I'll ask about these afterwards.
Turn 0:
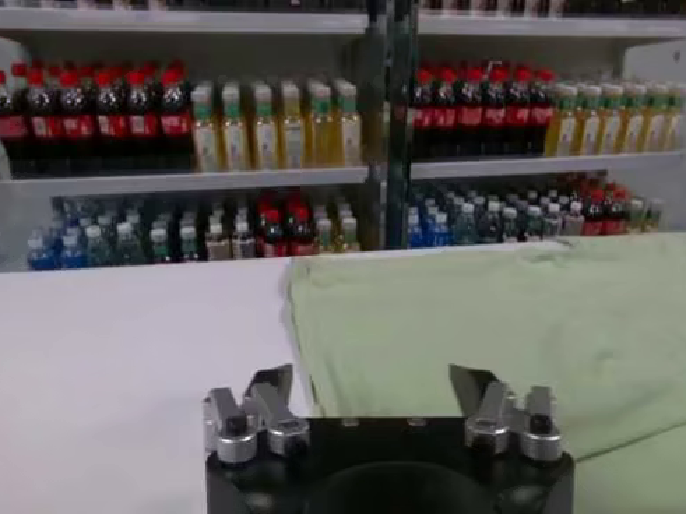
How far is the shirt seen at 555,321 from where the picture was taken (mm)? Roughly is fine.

The z-distance from the camera to the shirt seen at 555,321 is 407 mm.

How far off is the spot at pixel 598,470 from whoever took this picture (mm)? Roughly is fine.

The spot at pixel 598,470 has a depth from the camera of 263 mm.

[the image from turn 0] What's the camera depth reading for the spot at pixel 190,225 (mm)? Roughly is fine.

The spot at pixel 190,225 has a depth from the camera of 1242 mm.

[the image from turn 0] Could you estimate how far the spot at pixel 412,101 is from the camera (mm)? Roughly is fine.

Measured from the camera, the spot at pixel 412,101 is 1195 mm away.

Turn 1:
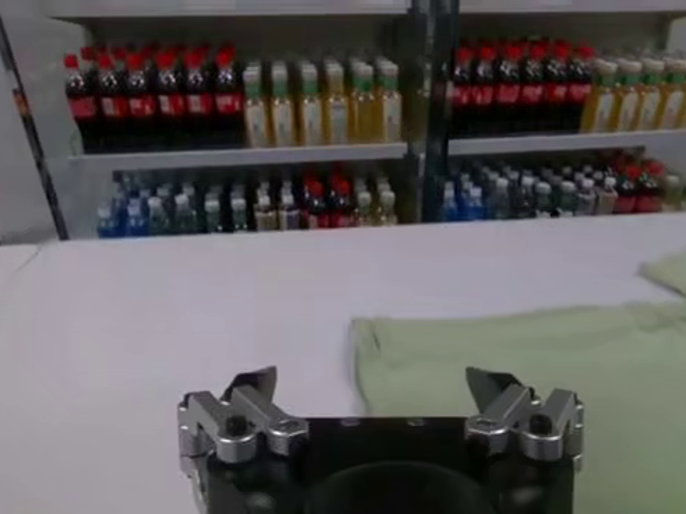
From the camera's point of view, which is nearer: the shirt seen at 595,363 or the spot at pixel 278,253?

Of the shirt seen at 595,363 and the spot at pixel 278,253, nearest the camera position is the shirt seen at 595,363.

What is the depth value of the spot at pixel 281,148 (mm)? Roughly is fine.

In this image, the depth of the spot at pixel 281,148 is roughly 1231 mm.

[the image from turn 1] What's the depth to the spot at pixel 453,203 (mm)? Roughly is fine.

Along the camera's viewing axis, the spot at pixel 453,203 is 1386 mm out.

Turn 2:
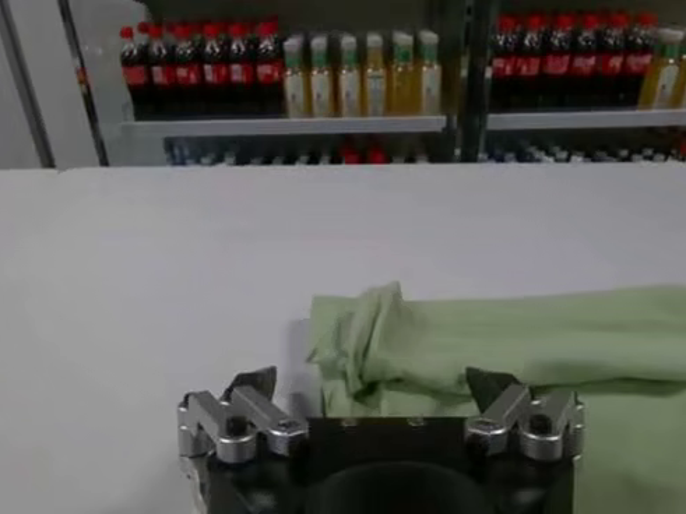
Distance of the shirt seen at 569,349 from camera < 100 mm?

no

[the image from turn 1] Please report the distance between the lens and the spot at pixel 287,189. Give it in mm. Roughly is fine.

The distance from the camera to the spot at pixel 287,189 is 1381 mm.

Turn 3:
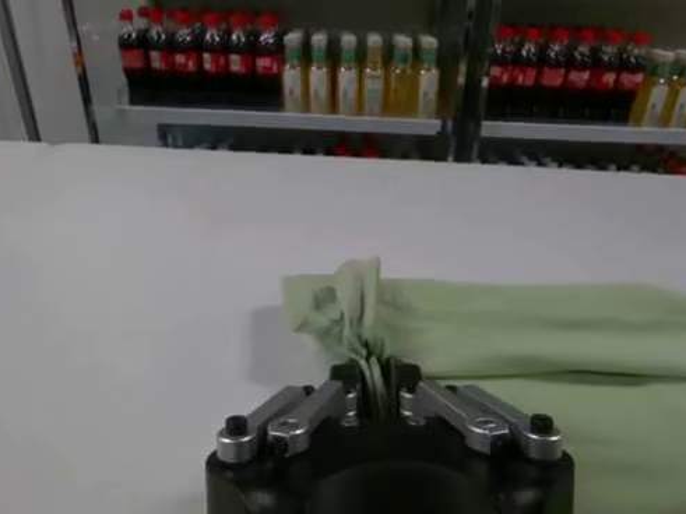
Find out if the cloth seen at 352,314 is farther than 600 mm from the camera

no

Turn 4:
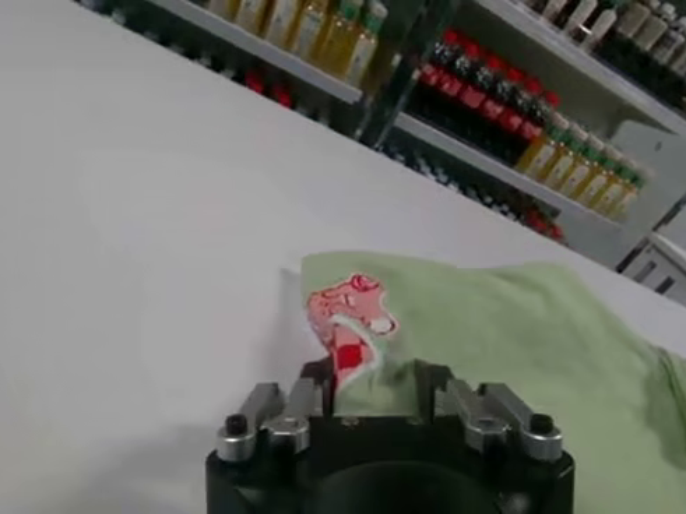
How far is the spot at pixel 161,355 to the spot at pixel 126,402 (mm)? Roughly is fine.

As the crow flies, the spot at pixel 161,355 to the spot at pixel 126,402 is 28 mm.

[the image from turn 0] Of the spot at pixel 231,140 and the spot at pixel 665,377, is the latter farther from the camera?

no

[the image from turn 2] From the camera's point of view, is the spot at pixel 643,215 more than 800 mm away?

no

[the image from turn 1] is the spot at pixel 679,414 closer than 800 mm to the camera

yes

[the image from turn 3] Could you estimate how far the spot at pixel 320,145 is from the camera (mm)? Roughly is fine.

The spot at pixel 320,145 appears at a camera distance of 1510 mm.

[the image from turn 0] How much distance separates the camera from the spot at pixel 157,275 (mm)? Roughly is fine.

Looking through the camera, the spot at pixel 157,275 is about 473 mm away.

